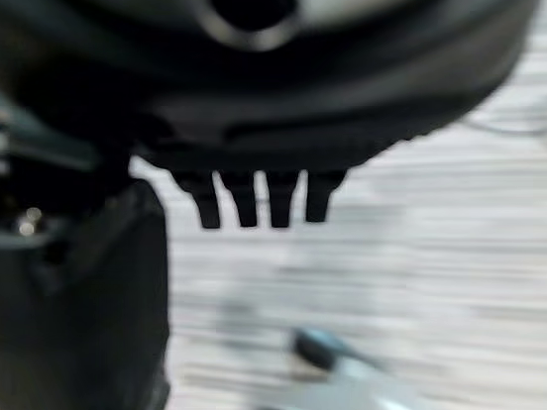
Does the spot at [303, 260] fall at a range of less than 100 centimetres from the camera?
yes
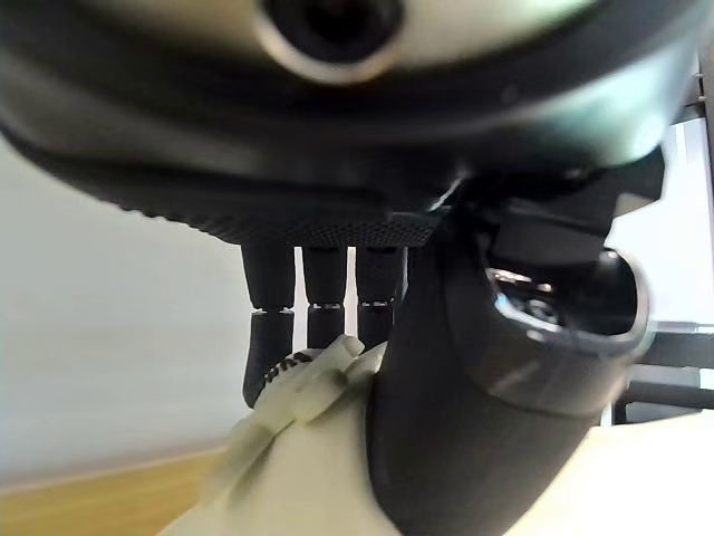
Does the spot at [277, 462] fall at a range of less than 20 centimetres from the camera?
yes
